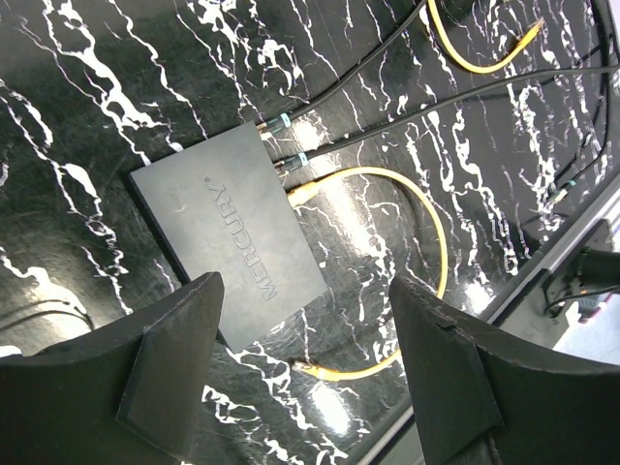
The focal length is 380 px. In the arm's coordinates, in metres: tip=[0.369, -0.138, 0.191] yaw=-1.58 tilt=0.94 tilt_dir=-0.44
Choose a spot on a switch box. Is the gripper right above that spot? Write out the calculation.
Switch box: at (229, 236)
Spot straight below the gripper: (205, 253)
Gap right in the image ~ 0.018 m
Gap up in the image ~ 0.012 m
Image right, in the arm's axes = (cos(yaw), sin(yaw)) = (cos(-1.58), sin(-1.58)) = (-0.009, -1.000)
Image up, in the arm's axes = (-sin(yaw), cos(yaw)) = (1.000, -0.009)
Move = gap right * image right + gap up * image up = 0.018 * (-0.009, -1.000) + 0.012 * (1.000, -0.009) = (0.012, -0.018) m
New position = tip + move = (0.369, -0.138) + (0.012, -0.018) = (0.381, -0.156) m
Distance to move = sqrt(0.012**2 + (-0.018)**2) = 0.022 m
Lined up (within 0.02 m)? 0.022 >= 0.02, so no
